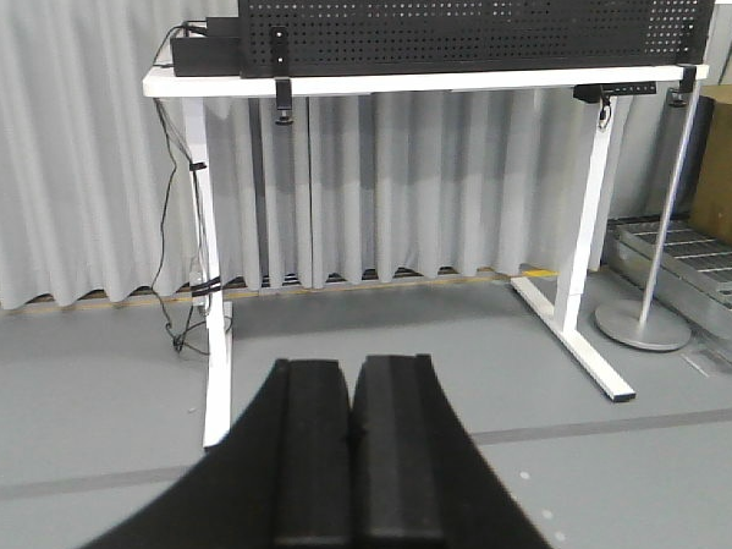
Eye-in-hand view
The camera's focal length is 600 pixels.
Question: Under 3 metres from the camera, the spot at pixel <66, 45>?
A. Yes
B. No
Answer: A.

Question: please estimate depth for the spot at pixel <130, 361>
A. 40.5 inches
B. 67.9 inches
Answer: B.

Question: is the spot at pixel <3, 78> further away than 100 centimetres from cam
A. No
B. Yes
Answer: B.

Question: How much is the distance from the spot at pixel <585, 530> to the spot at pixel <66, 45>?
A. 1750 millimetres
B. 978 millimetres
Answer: A.

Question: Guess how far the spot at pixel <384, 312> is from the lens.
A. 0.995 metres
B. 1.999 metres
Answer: B.

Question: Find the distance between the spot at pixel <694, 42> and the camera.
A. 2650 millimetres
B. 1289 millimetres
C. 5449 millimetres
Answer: B.

